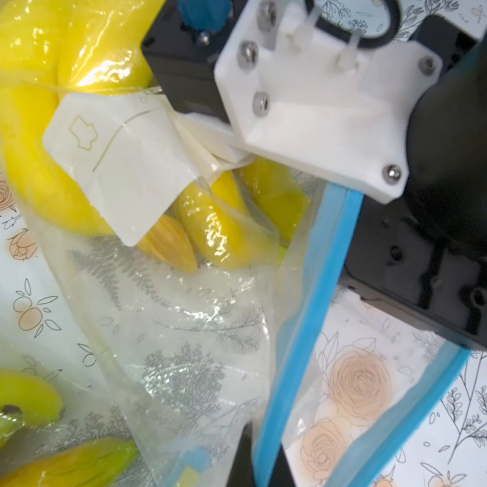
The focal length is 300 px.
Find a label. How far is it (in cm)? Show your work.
Position in the image: (111, 138)
Edges: (79, 93), (171, 203)
Apparent size = sqrt((171 - 79)^2 + (203 - 93)^2) = 143 px
Physical size: about 6.1 cm
Distance = focal length * physical size / apparent size = 300 * 6.1 / 143 = 12.8 cm
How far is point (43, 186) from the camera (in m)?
0.147
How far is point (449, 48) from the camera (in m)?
0.113
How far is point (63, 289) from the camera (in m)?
0.181
